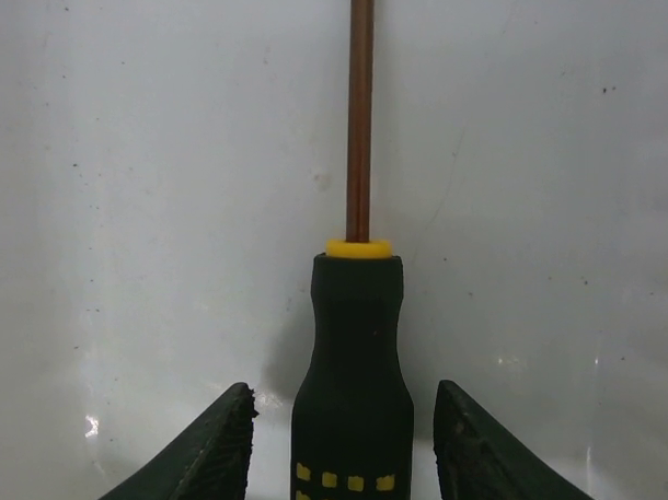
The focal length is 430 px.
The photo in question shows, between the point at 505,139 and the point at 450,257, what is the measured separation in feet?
0.093

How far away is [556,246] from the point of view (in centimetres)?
9.4

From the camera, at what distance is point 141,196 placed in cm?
10.6

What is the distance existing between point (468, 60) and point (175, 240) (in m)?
0.080

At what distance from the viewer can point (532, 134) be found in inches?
3.59

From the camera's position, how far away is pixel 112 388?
0.376ft

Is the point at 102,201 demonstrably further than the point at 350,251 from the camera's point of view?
Yes

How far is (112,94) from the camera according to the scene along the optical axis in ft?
0.338

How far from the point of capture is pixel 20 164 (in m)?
0.100

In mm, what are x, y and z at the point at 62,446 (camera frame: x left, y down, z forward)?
(72, 52, 112)

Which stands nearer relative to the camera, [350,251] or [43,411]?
[350,251]

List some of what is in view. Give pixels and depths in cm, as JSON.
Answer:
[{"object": "screwdriver", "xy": [353, 349], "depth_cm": 8.2}, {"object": "bin", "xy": [146, 206], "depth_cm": 10.6}]

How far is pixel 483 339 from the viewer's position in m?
0.099

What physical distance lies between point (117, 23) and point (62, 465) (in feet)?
0.372

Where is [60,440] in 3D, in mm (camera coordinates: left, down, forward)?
(72, 50, 112)

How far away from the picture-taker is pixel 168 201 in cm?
10.6

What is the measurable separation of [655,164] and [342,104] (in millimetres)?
66
